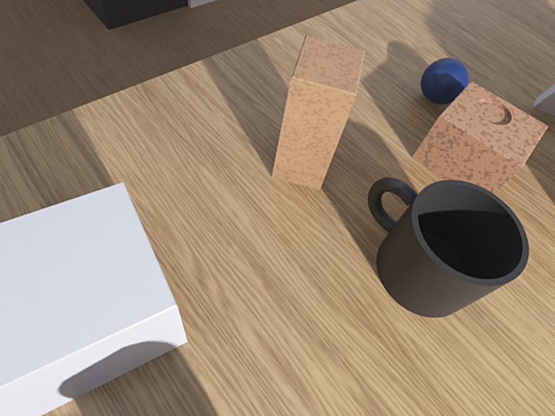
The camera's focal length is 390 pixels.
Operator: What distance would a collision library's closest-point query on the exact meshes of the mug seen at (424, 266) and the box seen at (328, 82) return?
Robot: 34 mm
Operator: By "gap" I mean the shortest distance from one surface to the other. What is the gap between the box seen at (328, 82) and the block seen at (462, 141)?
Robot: 76 mm
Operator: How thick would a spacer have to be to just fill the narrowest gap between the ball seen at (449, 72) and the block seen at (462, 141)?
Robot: 14 mm
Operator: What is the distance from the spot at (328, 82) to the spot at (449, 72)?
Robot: 182 mm
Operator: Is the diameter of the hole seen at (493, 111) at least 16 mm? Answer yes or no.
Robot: yes
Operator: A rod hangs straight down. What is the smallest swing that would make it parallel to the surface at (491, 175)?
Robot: 0 deg
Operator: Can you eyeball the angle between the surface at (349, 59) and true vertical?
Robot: 90 deg
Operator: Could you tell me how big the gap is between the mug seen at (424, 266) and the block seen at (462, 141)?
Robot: 53 mm
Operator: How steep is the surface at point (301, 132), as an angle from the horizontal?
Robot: 90 deg
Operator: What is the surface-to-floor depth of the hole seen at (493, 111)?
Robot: 3 mm
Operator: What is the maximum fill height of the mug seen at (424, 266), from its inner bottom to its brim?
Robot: 60 mm
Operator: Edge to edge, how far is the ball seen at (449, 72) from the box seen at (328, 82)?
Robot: 119 mm
